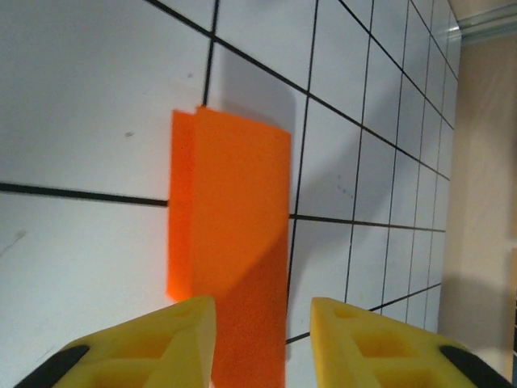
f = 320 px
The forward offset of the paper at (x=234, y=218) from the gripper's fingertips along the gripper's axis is ten centimetres.
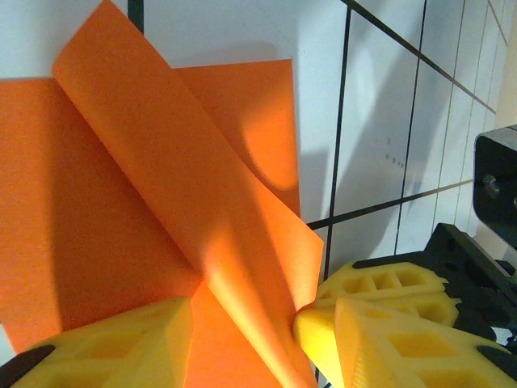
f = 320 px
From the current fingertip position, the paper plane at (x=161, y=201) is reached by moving three centimetres left, four centimetres up and zero centimetres forward.
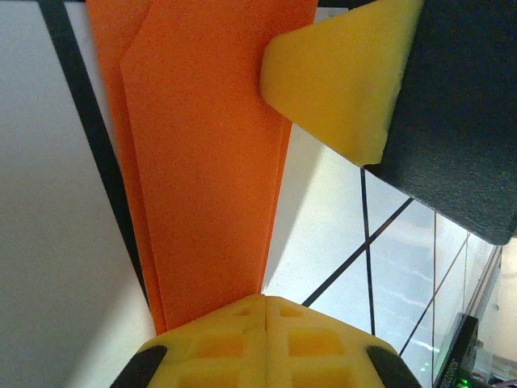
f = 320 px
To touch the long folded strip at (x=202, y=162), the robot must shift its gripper one centimetre left, five centimetres up and zero centimetres forward.
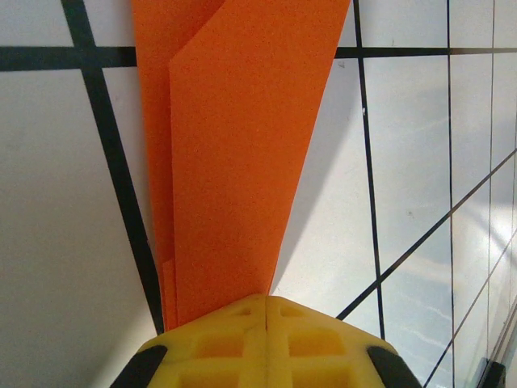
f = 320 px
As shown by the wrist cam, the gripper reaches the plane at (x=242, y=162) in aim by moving up.
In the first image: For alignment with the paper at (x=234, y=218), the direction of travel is left.
